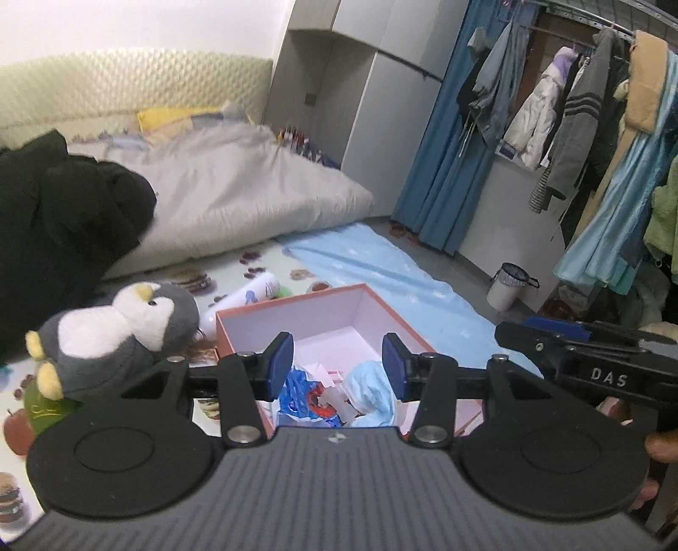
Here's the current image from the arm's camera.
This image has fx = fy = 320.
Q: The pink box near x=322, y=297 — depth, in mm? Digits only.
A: 587
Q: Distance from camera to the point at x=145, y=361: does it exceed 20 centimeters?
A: Yes
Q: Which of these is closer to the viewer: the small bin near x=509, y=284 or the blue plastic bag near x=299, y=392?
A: blue plastic bag
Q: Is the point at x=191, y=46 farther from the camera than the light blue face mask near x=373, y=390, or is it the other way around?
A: point at x=191, y=46
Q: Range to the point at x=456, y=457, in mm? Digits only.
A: 53
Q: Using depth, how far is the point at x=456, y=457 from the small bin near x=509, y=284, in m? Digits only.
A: 2.171
